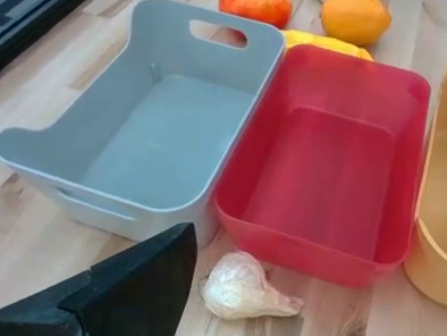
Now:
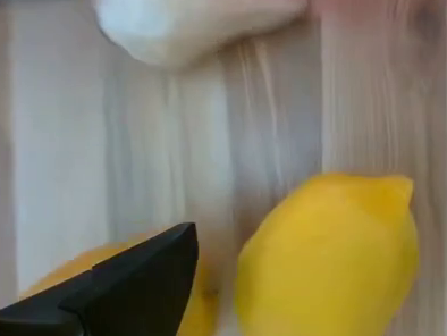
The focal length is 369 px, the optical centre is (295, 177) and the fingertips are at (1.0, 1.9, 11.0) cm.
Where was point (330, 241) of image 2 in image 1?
out of view
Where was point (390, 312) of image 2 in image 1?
out of view
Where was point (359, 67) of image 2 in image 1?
out of view
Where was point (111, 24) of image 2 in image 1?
[211, 295]
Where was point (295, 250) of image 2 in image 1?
out of view
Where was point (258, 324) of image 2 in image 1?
out of view
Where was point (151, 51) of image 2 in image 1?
[222, 311]
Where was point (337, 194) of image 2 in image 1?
out of view
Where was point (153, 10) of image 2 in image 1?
[235, 296]
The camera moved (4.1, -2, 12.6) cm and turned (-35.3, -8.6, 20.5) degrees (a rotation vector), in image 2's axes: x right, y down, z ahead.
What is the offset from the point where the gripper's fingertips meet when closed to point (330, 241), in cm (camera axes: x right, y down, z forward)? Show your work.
Same point in image 1: out of view, so can't triangulate
Estimated depth ≈ 10.0 cm
Right of the camera = (x − centre x) × depth ÷ focal length = (330 − 295) × 10.0 ÷ 369 = 0.9 cm
Down from the camera = (y − centre y) × depth ÷ focal length = (241 − 177) × 10.0 ÷ 369 = 1.7 cm
Offset = (right, down, depth) − fingertips = (0.9, 1.7, 10.0) − (1.0, 1.9, 11.0) = (-0.1, -0.2, -1.0) cm
If I closed now, would that point be between the fingertips? yes
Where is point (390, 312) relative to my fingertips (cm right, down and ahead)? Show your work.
Same point in image 1: out of view, so can't triangulate
Estimated depth ≈ 10.9 cm
Right of the camera = (x − centre x) × depth ÷ focal length = (390 − 295) × 10.9 ÷ 369 = 2.8 cm
Down from the camera = (y − centre y) × depth ÷ focal length = (312 − 177) × 10.9 ÷ 369 = 4.0 cm
Offset = (right, down, depth) − fingertips = (2.8, 4.0, 10.9) − (1.0, 1.9, 11.0) = (1.8, 2.1, -0.1) cm
If I closed now, would that point be between the fingertips? no
